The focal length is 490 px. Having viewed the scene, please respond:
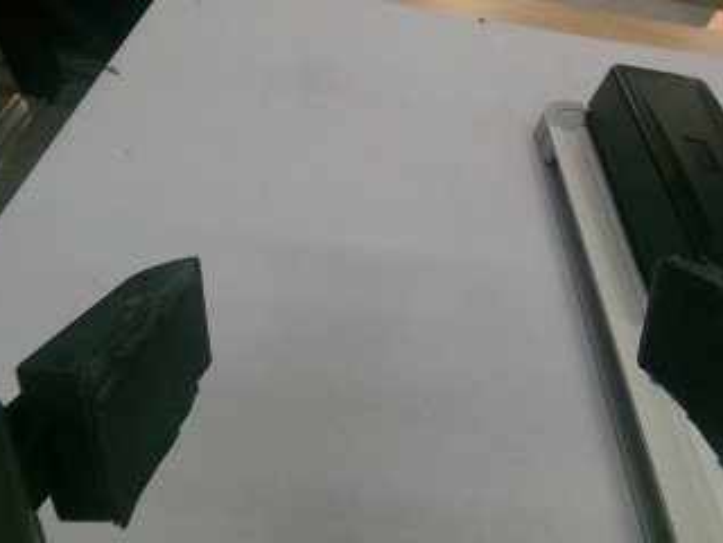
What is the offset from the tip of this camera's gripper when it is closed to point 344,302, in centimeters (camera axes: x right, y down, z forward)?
(-1.8, 0.9, 6.4)

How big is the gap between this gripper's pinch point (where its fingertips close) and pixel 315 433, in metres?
0.063

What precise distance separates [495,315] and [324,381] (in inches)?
2.68

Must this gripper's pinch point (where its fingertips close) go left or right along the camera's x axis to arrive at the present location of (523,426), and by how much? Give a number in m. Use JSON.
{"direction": "right", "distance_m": 0.039}

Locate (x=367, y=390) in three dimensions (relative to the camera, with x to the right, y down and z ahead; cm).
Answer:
(0.2, 3.8, 15.5)

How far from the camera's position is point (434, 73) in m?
0.280

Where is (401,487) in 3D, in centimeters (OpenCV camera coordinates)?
(1.1, 6.1, 13.8)

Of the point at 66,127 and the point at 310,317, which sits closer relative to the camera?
the point at 310,317

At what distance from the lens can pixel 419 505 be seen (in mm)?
136

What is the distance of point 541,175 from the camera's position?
0.235 m

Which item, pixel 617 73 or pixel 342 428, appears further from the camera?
pixel 617 73

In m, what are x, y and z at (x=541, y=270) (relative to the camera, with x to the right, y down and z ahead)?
(0.072, 0.000, 0.196)

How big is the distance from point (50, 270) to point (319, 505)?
4.71 inches

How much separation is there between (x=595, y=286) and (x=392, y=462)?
0.335ft

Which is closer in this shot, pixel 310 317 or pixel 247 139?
pixel 310 317

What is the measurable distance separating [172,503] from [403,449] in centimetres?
6.4

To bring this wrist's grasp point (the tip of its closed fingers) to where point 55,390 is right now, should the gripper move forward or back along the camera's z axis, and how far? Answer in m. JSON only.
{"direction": "back", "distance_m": 0.052}

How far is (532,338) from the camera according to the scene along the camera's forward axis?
17.5cm

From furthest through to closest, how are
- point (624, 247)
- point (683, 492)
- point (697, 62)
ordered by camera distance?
point (697, 62) → point (624, 247) → point (683, 492)

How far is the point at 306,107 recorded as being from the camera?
0.244m

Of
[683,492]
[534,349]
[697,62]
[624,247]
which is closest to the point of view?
[683,492]

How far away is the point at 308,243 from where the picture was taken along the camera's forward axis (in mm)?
190

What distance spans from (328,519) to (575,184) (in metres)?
0.171

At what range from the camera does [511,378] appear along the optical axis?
16.4cm

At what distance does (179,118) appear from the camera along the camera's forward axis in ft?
0.743

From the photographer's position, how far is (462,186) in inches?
8.74

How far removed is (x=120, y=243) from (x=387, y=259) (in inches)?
3.86
